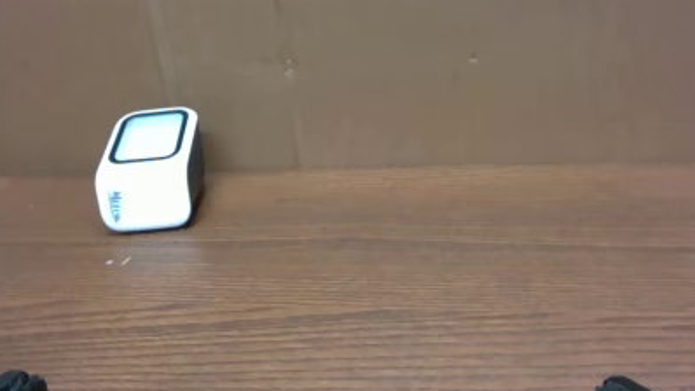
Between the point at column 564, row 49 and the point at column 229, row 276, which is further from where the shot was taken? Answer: point at column 564, row 49
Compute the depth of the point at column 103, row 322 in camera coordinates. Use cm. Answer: 42.2
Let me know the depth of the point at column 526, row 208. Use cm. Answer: 52.8
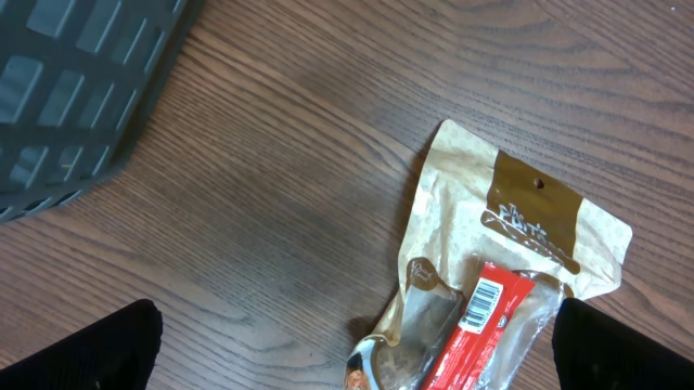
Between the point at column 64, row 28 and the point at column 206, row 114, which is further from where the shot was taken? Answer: point at column 206, row 114
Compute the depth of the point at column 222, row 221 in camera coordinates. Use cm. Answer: 25.2
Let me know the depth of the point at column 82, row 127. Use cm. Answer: 16.9
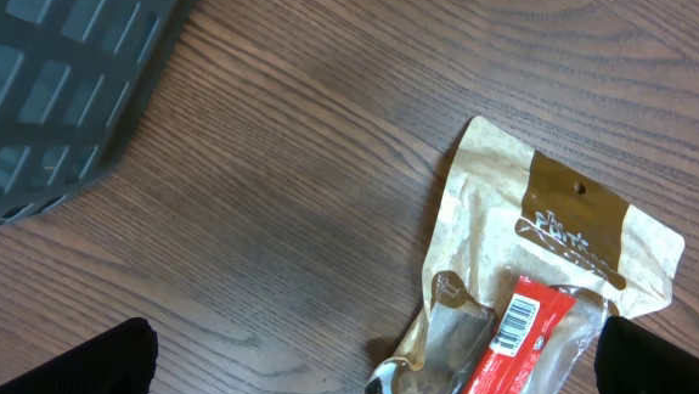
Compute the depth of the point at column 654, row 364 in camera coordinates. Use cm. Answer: 7.0
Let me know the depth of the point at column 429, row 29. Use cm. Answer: 23.7
